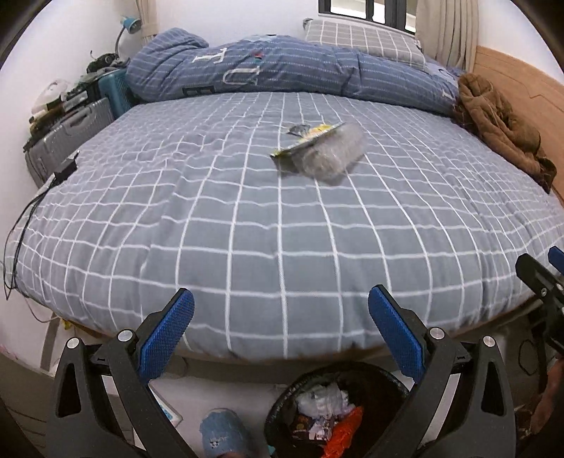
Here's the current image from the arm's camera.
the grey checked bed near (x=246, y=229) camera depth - 21 centimeters
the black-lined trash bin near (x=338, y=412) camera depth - 34 centimeters
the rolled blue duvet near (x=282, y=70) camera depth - 66 centimeters
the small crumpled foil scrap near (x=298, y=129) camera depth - 40 centimeters
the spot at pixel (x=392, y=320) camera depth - 8 centimeters
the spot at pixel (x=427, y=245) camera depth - 19 centimeters
